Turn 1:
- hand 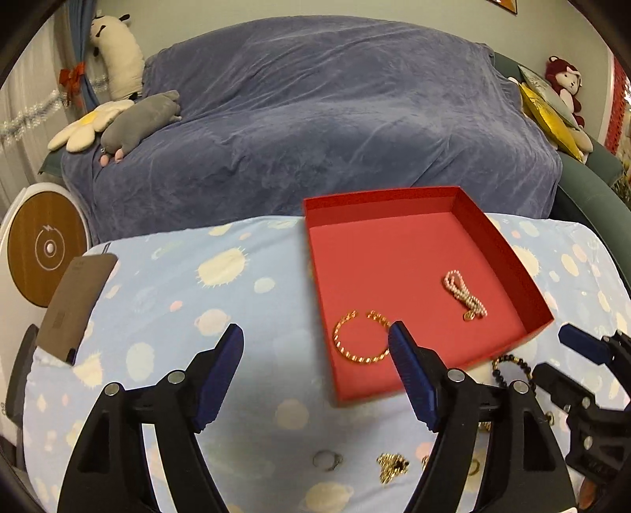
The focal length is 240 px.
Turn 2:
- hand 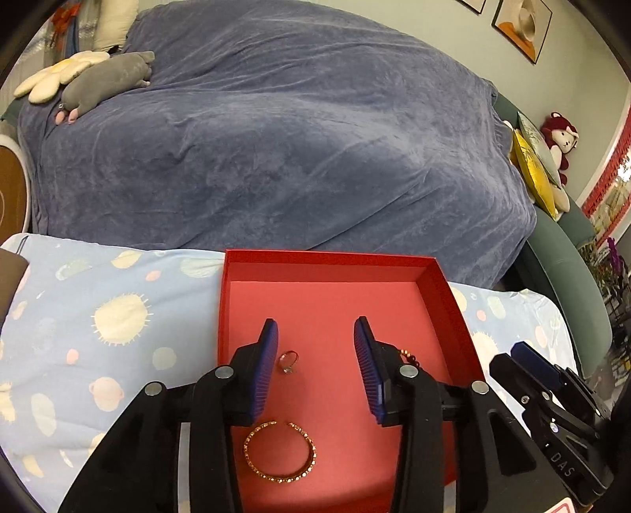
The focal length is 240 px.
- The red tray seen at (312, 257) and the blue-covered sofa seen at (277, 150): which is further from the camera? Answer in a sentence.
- The blue-covered sofa is farther.
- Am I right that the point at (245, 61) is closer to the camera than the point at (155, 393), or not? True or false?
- False
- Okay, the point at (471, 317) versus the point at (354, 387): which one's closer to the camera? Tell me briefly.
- The point at (354, 387), by the look of it.
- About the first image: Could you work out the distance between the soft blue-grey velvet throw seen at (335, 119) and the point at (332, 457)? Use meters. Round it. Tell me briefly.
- approx 0.81 m
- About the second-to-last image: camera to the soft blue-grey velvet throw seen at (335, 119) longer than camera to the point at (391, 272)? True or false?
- True
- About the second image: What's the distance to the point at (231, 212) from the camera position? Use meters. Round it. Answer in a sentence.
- It's about 0.65 m away.
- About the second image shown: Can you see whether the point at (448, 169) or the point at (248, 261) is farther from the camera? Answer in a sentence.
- It's the point at (448, 169).
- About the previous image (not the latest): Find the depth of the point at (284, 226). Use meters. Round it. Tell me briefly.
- Looks like 0.33 m.
